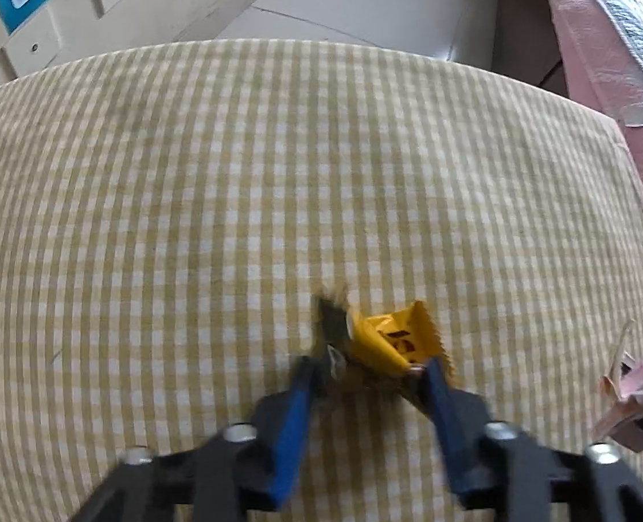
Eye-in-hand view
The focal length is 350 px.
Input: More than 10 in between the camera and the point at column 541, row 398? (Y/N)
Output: N
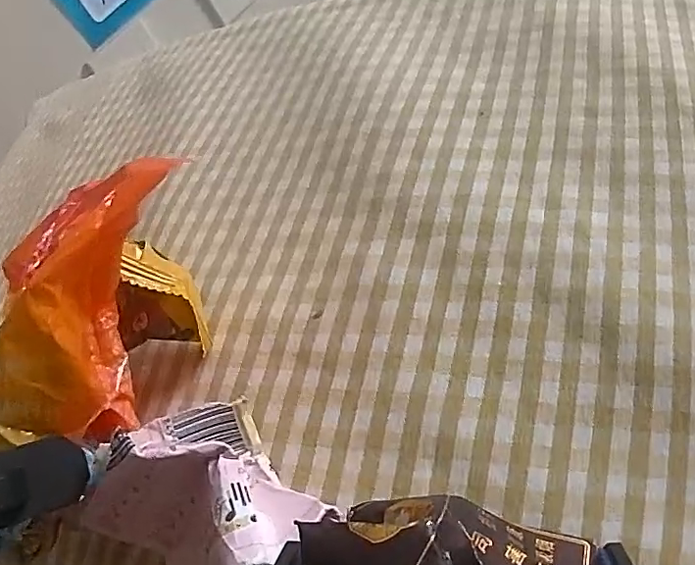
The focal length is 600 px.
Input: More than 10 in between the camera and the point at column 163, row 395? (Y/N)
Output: N
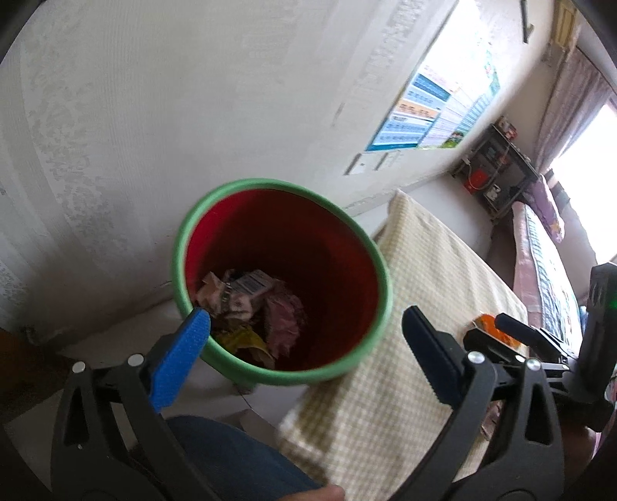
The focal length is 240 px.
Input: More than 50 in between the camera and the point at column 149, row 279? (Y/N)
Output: N
